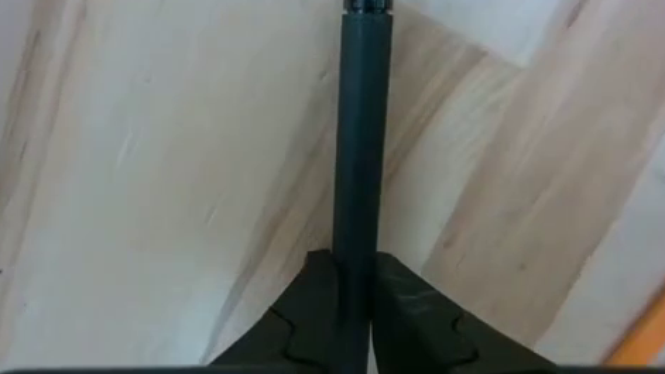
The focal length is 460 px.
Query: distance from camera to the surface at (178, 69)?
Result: 8.5 centimeters
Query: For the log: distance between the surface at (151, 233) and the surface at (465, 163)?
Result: 7.0 centimeters
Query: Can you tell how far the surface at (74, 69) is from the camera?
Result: 8.2 centimeters
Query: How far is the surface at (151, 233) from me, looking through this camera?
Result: 9.6 centimeters
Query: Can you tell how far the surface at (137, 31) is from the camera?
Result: 8.2 centimeters
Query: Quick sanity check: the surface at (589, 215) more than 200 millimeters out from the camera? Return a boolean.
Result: false
